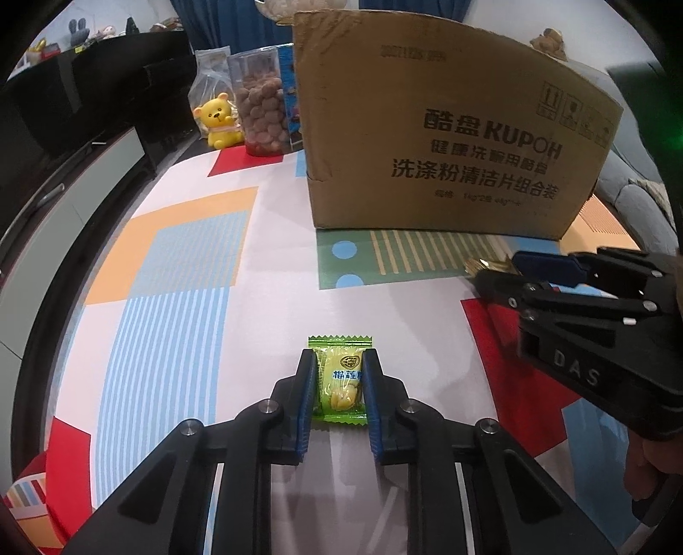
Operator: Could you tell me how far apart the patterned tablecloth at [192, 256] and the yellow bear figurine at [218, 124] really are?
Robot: 24.7 cm
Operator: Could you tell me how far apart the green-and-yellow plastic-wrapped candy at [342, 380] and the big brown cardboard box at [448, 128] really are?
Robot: 14.4 cm
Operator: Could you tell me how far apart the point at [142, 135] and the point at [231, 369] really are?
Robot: 172.0 cm
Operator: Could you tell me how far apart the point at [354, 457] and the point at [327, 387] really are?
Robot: 3.7 cm
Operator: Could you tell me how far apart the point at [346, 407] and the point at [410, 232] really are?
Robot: 13.4 cm
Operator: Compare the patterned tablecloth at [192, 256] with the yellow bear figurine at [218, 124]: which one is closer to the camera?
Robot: the patterned tablecloth
